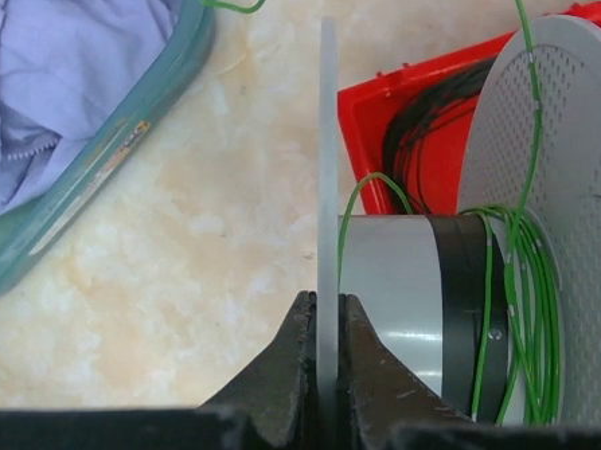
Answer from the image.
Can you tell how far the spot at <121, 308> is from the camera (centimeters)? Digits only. 43.3
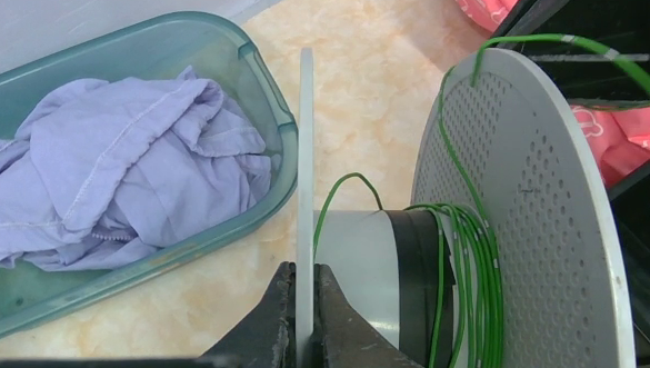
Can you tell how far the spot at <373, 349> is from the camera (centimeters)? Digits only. 8.2
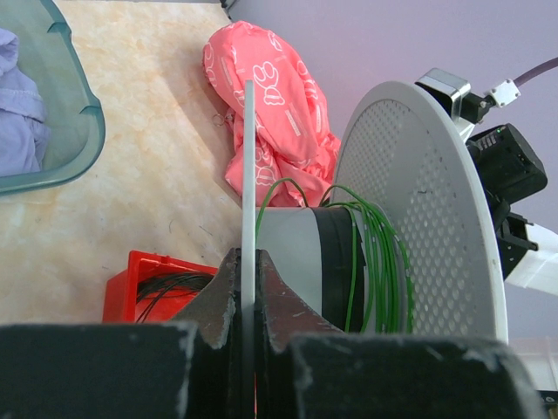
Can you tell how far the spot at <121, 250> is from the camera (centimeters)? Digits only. 41.4
